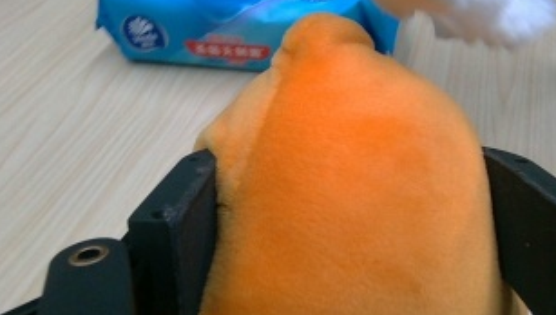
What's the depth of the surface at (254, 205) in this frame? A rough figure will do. 8 centimeters
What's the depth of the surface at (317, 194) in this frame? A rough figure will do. 8 centimeters
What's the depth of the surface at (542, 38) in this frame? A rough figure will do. 28 centimeters
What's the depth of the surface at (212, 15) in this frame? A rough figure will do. 26 centimeters
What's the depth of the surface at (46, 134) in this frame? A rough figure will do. 28 centimeters
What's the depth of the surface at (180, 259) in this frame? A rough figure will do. 7 centimeters
